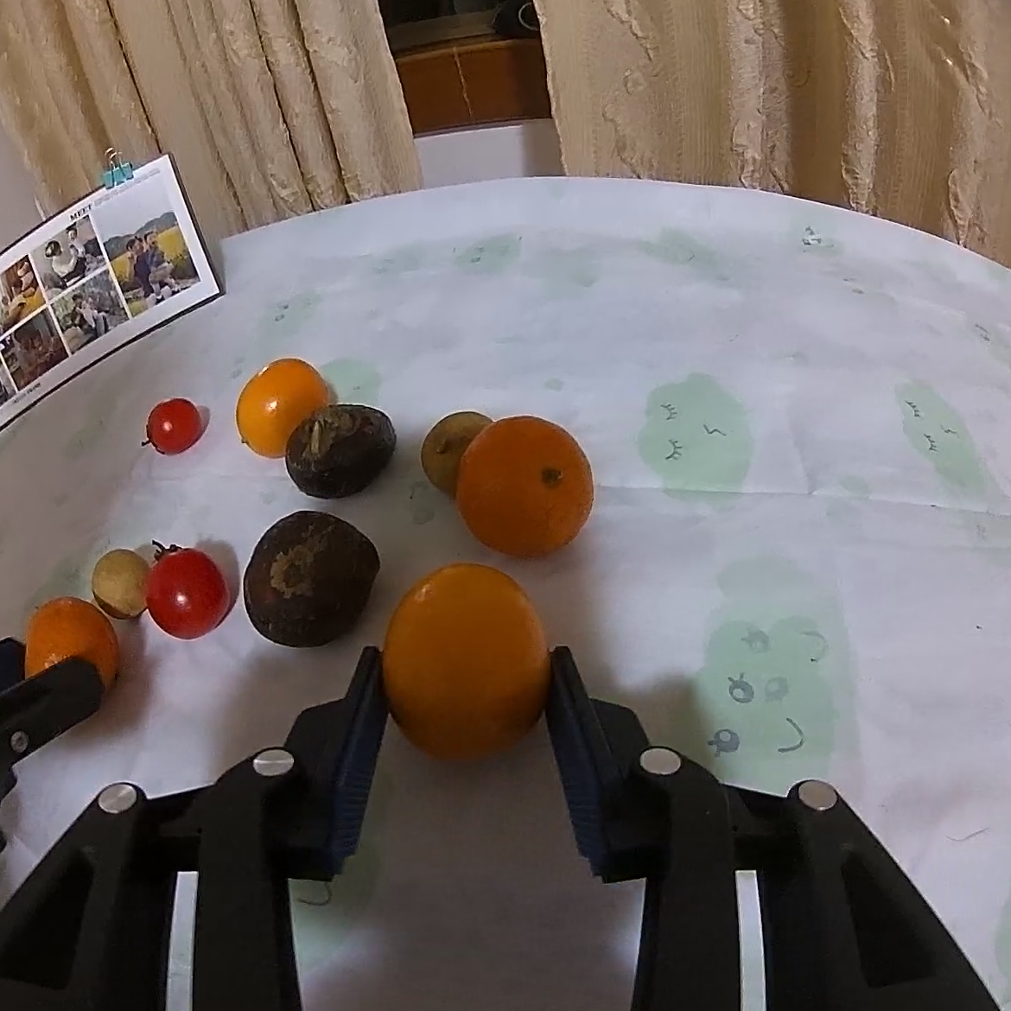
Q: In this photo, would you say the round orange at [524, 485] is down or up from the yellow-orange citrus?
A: Up
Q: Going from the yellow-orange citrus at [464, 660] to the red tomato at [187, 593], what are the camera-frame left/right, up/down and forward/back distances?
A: 0.086 m left; 0.006 m up; 0.046 m forward
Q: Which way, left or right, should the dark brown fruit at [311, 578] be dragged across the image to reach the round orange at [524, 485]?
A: Right
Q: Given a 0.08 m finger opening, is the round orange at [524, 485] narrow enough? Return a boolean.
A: True
